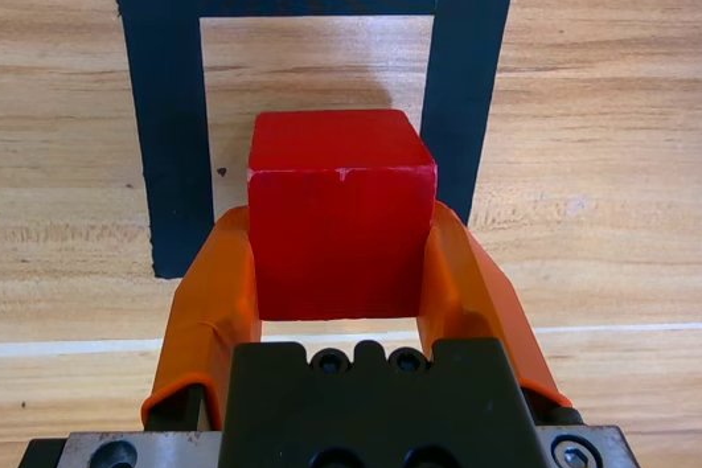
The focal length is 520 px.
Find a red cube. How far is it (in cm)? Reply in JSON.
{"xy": [339, 180], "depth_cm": 10.6}
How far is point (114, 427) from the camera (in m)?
0.20
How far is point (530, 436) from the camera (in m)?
0.07
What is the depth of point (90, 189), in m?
0.16
